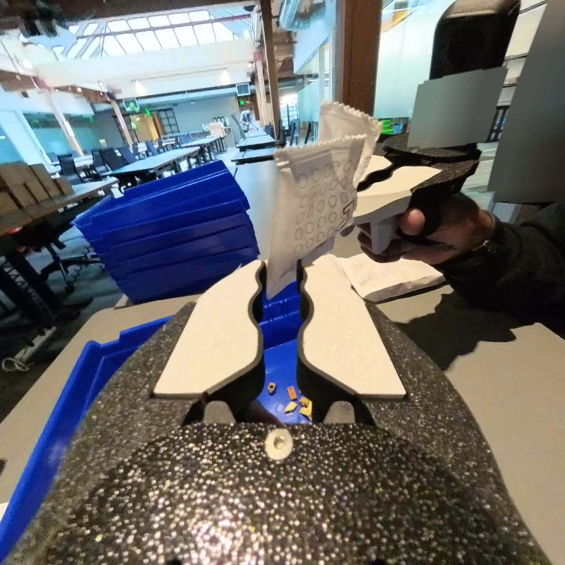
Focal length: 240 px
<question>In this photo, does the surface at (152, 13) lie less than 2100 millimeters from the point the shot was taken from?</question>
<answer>No</answer>
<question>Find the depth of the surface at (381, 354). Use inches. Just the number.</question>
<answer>2.9</answer>
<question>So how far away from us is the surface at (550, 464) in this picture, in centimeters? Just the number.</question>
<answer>21.6</answer>
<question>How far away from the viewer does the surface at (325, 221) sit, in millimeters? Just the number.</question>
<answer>128</answer>
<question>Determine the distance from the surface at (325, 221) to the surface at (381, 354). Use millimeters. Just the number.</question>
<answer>78</answer>
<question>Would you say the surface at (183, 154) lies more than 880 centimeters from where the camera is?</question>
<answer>No</answer>
